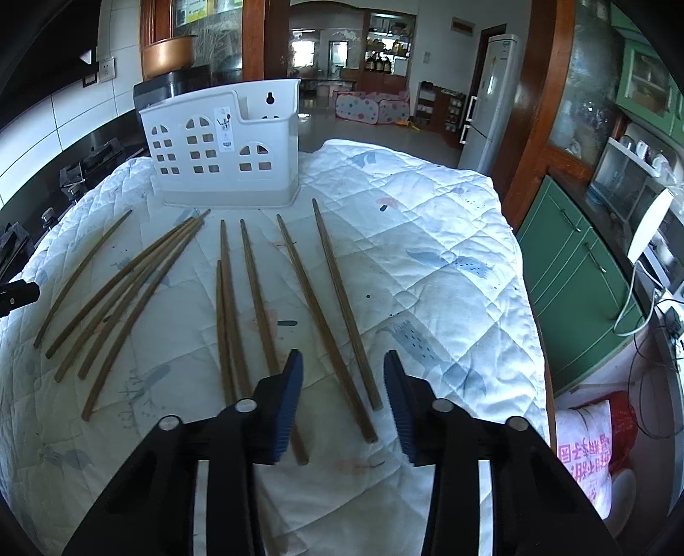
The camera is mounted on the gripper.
A straight line from the spot at pixel (174, 342) to the white plastic utensil holder at (222, 158) would be 19.3cm long.
Between the white plastic utensil holder at (222, 158) and the white fridge at (492, 103), the one that comes first in depth is the white plastic utensil holder.
Checking the spot at pixel (228, 116) against the spot at pixel (174, 342), the farther from the camera turns out to be the spot at pixel (228, 116).
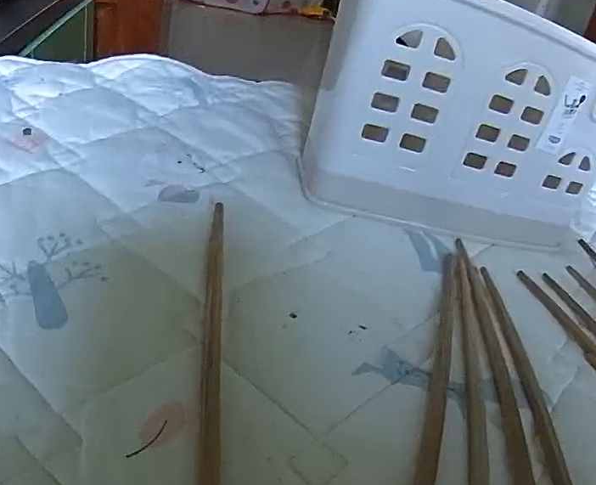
A straight line from the spot at pixel (539, 63) to the white plastic utensil holder at (459, 137) would be 6.4cm long.
Between the lone chopstick at (211, 451) and the white plastic utensil holder at (459, 137), the one that comes first in depth is the lone chopstick.
Checking the spot at pixel (243, 32) against the spot at pixel (539, 63), the farther from the camera turns out to be the spot at pixel (243, 32).
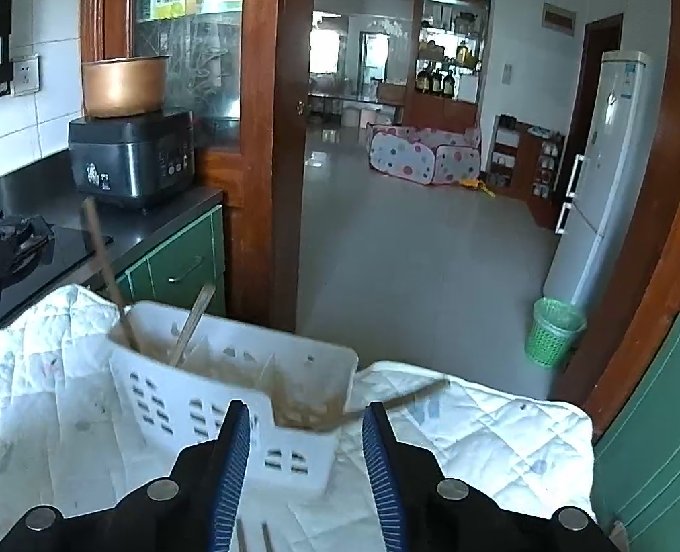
A straight line from the white slotted utensil basket at (197, 398) to the green bin at (554, 331) would be 171.5cm long.
Between the green bin at (554, 331) and the spot at pixel (394, 492), the one that comes first in depth is the spot at pixel (394, 492).
Checking the spot at pixel (546, 160) against the spot at pixel (306, 456), the farther from the camera turns out to be the spot at pixel (546, 160).
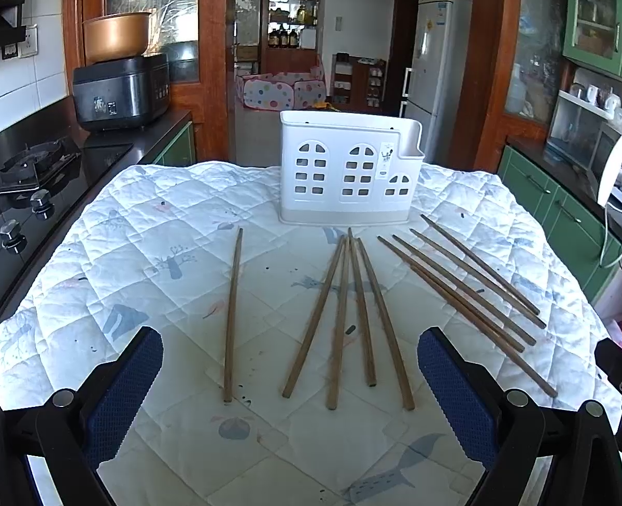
A straight line from the rice cooker at (121, 92) to the white plastic utensil holder at (351, 175) would be 76.1cm long.
Between the spot at pixel (274, 115) and the rice cooker at (121, 92), the one that comes first in depth is the rice cooker at (121, 92).
Checking the white quilted table cover at (162, 237) against the spot at pixel (289, 23), the farther from the camera turns out to be the spot at pixel (289, 23).
